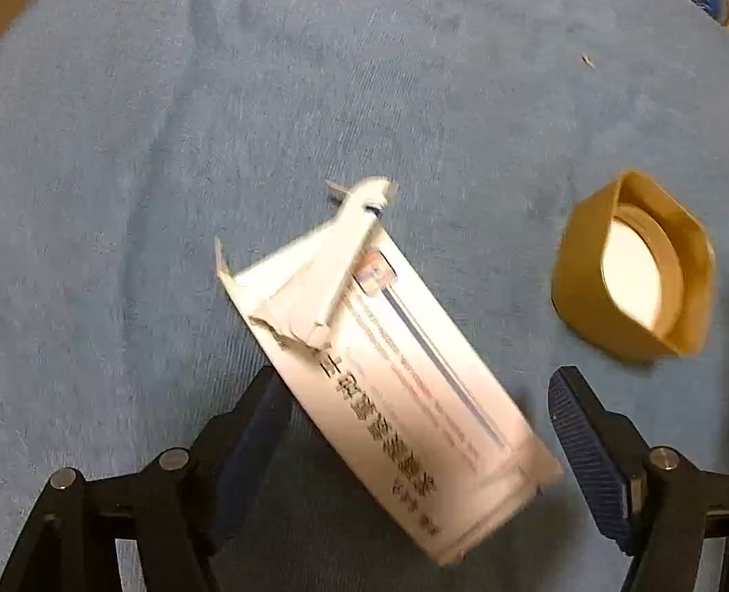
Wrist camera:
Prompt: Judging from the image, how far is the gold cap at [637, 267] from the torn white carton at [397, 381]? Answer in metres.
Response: 0.115 metres

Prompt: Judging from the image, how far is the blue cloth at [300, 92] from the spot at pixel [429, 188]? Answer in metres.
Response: 0.066 metres

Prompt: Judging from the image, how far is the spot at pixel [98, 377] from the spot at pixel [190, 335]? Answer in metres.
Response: 0.038 metres

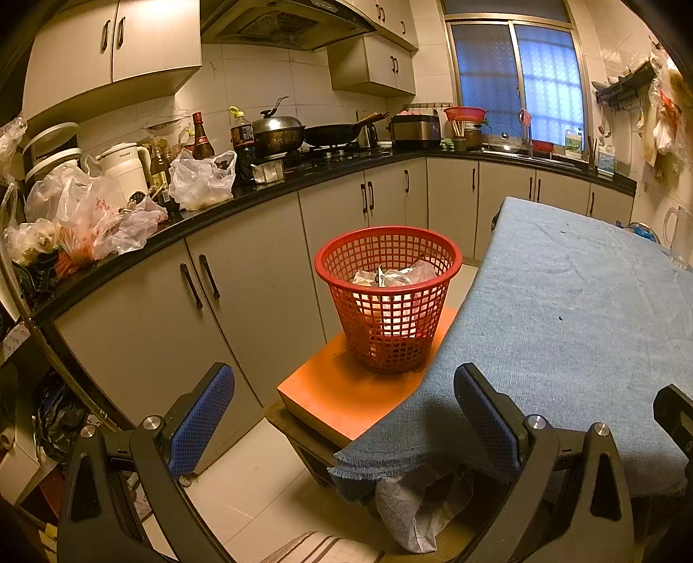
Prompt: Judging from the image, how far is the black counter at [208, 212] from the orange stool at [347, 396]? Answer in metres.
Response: 0.524 metres

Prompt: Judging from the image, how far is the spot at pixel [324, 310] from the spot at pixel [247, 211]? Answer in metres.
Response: 0.530 metres

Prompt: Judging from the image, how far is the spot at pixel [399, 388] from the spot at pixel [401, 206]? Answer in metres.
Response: 1.209 metres

